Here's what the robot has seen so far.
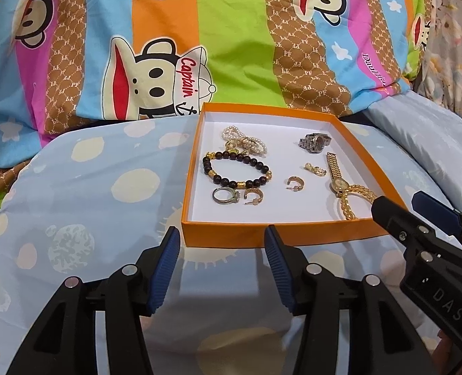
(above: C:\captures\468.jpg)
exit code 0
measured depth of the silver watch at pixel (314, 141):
24.9 centimeters
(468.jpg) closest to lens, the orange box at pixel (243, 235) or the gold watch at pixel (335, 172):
The orange box
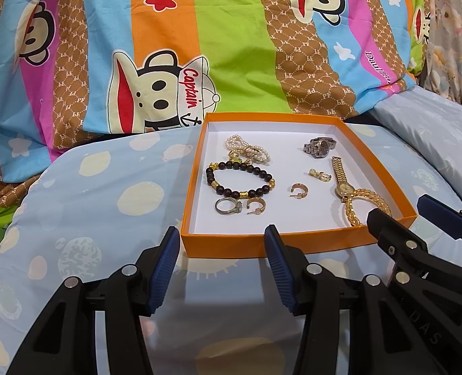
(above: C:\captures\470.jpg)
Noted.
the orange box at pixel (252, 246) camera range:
13.9 centimeters
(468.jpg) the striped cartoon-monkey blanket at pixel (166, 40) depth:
30.0 centimeters
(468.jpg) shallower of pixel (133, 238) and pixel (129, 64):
Pixel (133, 238)
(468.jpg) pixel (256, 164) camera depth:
22.4 centimeters
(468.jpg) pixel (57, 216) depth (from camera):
15.2 centimeters
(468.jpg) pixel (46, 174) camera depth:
18.7 centimeters
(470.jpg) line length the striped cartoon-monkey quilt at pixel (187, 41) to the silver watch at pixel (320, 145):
30.7 centimeters
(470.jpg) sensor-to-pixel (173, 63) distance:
33.0 centimeters
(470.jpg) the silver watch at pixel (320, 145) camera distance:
24.5 centimeters
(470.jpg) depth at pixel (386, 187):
18.2 centimeters
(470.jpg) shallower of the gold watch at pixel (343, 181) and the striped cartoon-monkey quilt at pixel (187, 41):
The gold watch
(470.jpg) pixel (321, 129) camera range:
29.3 centimeters
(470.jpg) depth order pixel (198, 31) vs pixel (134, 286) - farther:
Pixel (198, 31)
